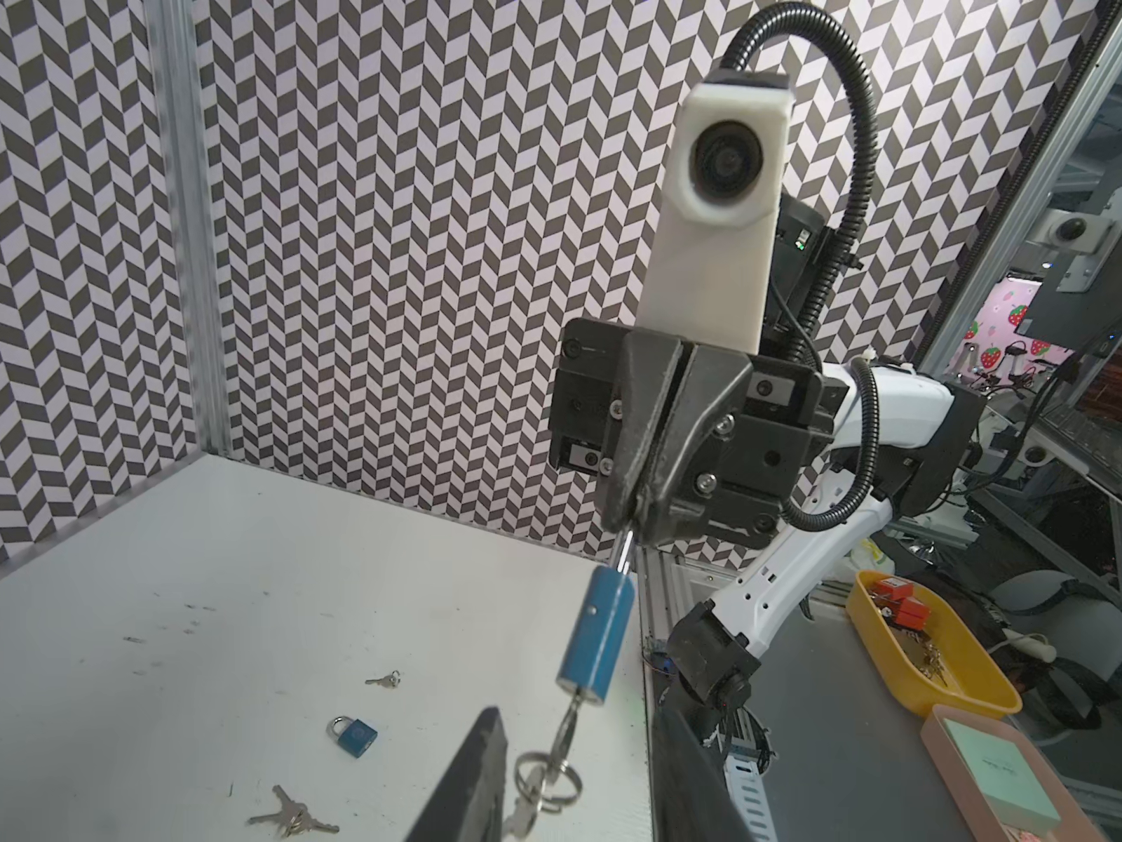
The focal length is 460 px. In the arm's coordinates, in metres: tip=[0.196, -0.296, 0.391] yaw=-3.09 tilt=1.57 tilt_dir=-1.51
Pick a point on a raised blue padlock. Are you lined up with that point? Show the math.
Raised blue padlock: pixel (597, 633)
Where the gripper would land if it went straight down: (571, 735)
Error right in the image ~ 0.002 m
Error up in the image ~ 0.010 m
Image right, in the arm's axes = (cos(yaw), sin(yaw)) = (cos(-3.09), sin(-3.09)) = (-0.999, -0.052)
Image up, in the arm's axes = (-sin(yaw), cos(yaw)) = (0.052, -0.999)
Move = error right * image right + error up * image up = 0.002 * (-0.999, -0.052) + 0.010 * (0.052, -0.999) = (-0.001, -0.010) m
Goal = tip + move = (0.196, -0.296) + (-0.001, -0.010) = (0.195, -0.306) m
Distance to move = sqrt((-0.001)**2 + (-0.010)**2) = 0.010 m
Lined up (within 0.02 m)? 0.010 < 0.02, so yes
